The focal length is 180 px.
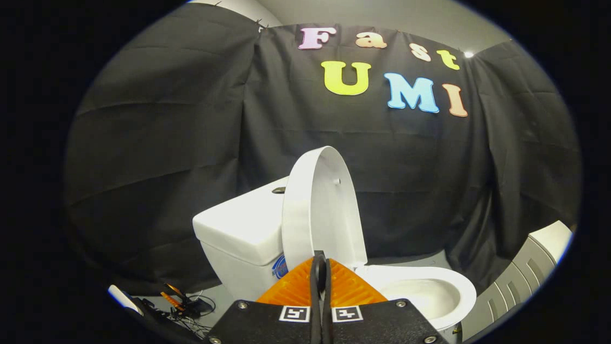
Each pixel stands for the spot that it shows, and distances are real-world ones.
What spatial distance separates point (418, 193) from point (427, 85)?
35.42 inches

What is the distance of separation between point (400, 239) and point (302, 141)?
93.2 cm

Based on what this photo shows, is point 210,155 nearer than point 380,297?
No

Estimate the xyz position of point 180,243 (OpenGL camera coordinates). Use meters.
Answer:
(-0.585, -0.346, -0.601)

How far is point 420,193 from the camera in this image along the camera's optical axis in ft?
3.037

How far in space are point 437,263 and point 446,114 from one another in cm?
119.5

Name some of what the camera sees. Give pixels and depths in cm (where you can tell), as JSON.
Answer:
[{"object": "small round button", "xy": [278, 190]}, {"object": "toilet seat", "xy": [450, 287]}, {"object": "pale ribbed cabinet", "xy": [521, 276]}, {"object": "toilet lid", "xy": [320, 210]}, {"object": "tank", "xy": [242, 232], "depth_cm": 16.0}, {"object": "open bowl", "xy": [423, 300]}]

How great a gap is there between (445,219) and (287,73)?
61.42 inches

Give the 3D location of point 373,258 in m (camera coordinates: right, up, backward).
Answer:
(0.429, -0.643, -0.966)

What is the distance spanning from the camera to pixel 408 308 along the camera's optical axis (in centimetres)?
4.9

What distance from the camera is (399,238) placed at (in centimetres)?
94.2

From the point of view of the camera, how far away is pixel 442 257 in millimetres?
846

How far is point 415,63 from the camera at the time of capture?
0.927 m

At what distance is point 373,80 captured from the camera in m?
0.987

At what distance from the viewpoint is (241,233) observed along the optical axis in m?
0.159

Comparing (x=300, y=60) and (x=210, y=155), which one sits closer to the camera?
(x=210, y=155)

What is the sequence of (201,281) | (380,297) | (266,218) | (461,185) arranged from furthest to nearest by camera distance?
(461,185)
(201,281)
(266,218)
(380,297)

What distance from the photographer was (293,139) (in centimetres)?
101.9
